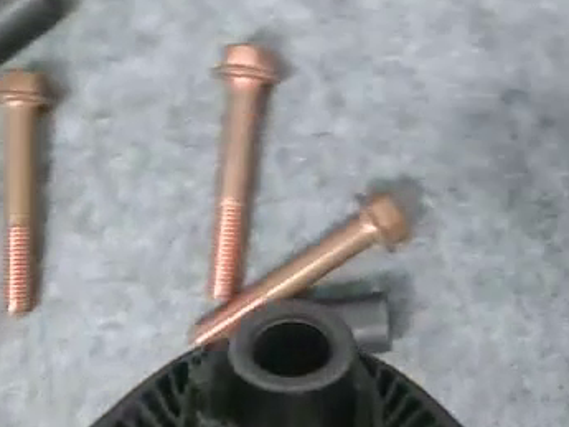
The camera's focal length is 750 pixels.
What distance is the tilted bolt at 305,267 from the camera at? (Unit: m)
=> Roughly 0.216 m.
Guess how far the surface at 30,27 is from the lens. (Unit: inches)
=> About 9.2 in from the camera.
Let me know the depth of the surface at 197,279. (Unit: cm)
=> The camera is 23.2 cm from the surface at 197,279.
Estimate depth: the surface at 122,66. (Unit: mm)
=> It's 239 mm away.
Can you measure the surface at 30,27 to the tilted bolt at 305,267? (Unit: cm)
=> Just about 11.2 cm.
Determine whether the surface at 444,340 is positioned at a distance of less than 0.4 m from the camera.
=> Yes.
